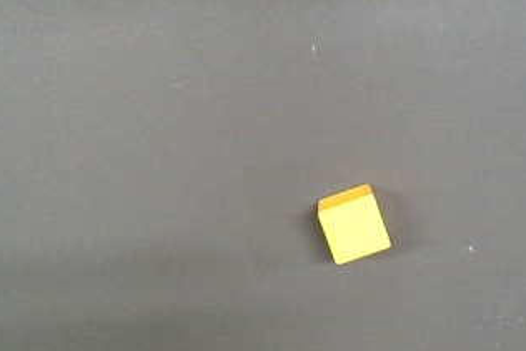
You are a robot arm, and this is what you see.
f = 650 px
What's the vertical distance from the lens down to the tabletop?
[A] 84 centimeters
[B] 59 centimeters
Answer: [B] 59 centimeters
